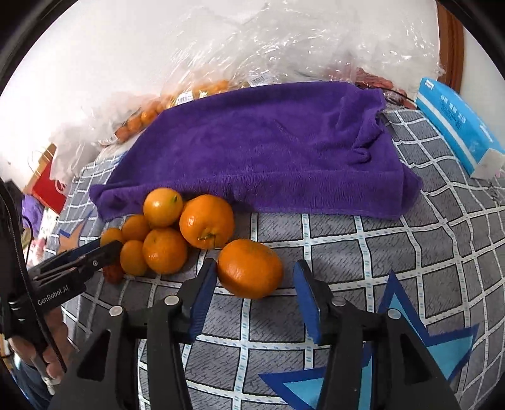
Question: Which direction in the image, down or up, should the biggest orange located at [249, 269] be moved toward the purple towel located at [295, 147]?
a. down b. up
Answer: b

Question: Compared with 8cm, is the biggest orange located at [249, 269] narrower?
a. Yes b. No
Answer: a

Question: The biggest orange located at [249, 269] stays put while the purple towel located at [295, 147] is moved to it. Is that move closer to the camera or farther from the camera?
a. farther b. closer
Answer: b

